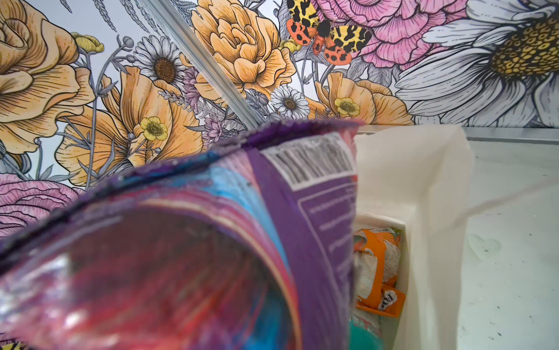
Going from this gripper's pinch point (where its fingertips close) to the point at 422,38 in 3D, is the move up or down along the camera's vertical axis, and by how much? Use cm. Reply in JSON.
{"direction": "up", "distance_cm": 25.4}

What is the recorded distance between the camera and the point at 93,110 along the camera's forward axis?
0.420 metres

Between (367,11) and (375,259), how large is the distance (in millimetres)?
349

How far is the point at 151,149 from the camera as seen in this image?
51.4 centimetres

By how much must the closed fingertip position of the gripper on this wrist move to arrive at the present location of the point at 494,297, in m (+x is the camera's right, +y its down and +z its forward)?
(0.290, 0.085, 0.160)

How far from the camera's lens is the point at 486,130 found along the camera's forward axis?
35.0 cm

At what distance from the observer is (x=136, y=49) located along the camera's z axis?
454 millimetres

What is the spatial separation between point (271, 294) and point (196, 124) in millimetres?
604

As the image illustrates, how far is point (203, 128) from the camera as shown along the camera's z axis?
607mm

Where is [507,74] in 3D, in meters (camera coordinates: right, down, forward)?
(0.332, -0.149, 0.279)

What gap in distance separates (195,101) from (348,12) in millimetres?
442

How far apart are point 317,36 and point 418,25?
15.6 centimetres

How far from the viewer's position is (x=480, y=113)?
13.40 inches

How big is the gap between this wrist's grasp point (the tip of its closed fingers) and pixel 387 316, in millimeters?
265

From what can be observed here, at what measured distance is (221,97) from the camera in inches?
24.93

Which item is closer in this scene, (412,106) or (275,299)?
(275,299)

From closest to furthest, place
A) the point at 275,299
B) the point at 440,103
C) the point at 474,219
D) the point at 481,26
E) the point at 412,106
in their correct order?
the point at 275,299, the point at 481,26, the point at 474,219, the point at 440,103, the point at 412,106

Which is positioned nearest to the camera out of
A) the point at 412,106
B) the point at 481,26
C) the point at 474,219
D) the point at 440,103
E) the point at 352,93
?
the point at 481,26

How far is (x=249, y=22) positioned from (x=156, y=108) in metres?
0.302

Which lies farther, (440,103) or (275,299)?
(440,103)

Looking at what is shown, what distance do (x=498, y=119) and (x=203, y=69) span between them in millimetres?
664

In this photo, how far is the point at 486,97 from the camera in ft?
1.036

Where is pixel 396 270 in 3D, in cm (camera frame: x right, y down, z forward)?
(18.8, 12.2, 30.0)

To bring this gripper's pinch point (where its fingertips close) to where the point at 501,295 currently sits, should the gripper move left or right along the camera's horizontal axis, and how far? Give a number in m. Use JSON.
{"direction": "right", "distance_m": 0.297}

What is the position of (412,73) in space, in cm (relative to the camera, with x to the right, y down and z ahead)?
(24.1, -18.1, 33.8)

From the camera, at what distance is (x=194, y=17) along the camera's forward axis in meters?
0.465

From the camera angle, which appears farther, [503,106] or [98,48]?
[98,48]
